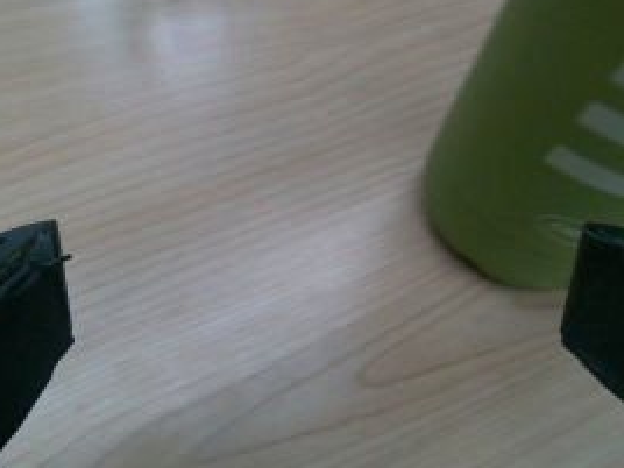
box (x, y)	Not in the image.
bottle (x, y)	column 608, row 103
